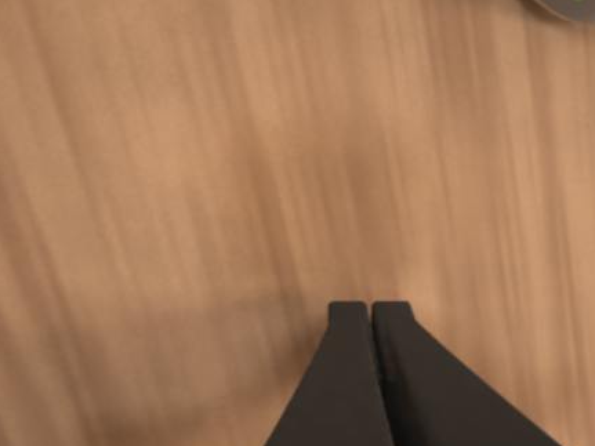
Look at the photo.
What is the distance between the camera and the spot at (x=217, y=73)?
8.1cm
Let me know the depth of the spot at (x=412, y=176).
9.1cm
How much is the distance from the spot at (x=217, y=73) to the spot at (x=90, y=272)?
4.5cm
